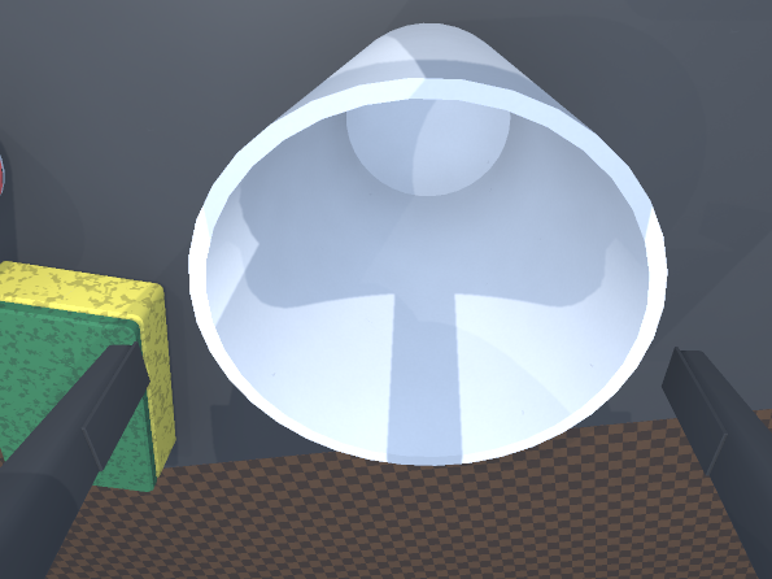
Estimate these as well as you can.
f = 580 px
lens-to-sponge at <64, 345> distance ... 21.5 cm
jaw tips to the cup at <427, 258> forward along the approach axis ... 6.5 cm
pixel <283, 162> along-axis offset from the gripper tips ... 3.5 cm
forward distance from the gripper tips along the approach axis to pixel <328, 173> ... 7.4 cm
